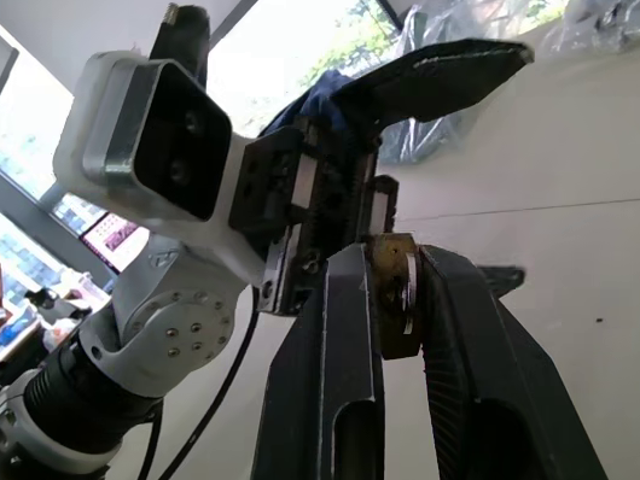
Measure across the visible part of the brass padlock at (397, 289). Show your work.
Real size ≈ 2.5 cm
Edges: (390, 233), (406, 355)
Size in pixels = sqrt((406 - 390)^2 + (355 - 233)^2) = 123 px
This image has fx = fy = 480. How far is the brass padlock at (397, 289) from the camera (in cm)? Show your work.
Depth = focal length * real size / size in pixels = 480 * 2.5 / 123 = 9.8 cm
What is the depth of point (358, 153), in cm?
17.5
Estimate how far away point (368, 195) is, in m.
0.176
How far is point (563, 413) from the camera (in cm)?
6.1
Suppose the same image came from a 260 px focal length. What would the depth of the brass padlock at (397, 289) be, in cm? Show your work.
Depth = focal length * real size / size in pixels = 260 * 2.5 / 123 = 5.3 cm
